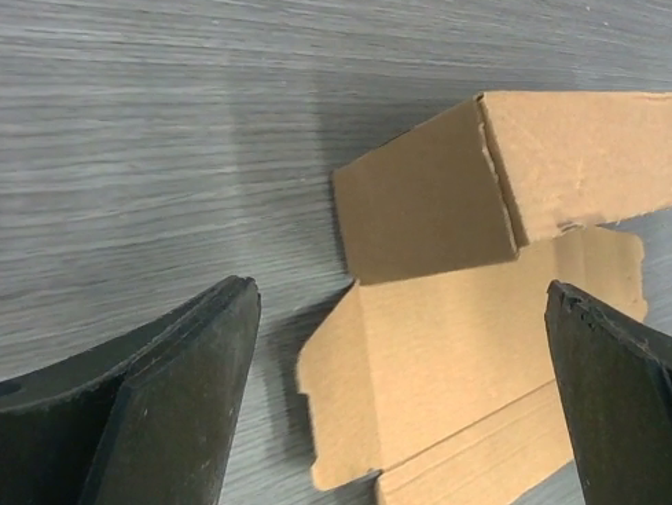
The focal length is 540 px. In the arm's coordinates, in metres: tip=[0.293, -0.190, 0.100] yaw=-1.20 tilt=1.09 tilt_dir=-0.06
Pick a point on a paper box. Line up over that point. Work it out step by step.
Paper box: at (426, 379)
Where the gripper would land: (270, 281)
Offset right in the image: about 0.081 m
Offset up in the image: about -0.050 m
Image right, in the arm's axes = (cos(yaw), sin(yaw)) = (cos(-1.20), sin(-1.20)) = (0.362, -0.932)
Image up, in the arm's axes = (-sin(yaw), cos(yaw)) = (0.932, 0.362)
Move = offset right * image right + offset up * image up = 0.081 * (0.362, -0.932) + (-0.050) * (0.932, 0.362) = (-0.017, -0.094) m
New position = tip + move = (0.293, -0.190) + (-0.017, -0.094) = (0.276, -0.284) m
Distance to move = sqrt((-0.017)^2 + (-0.094)^2) = 0.096 m
Already lined up (within 0.02 m)? 0.096 >= 0.02, so no
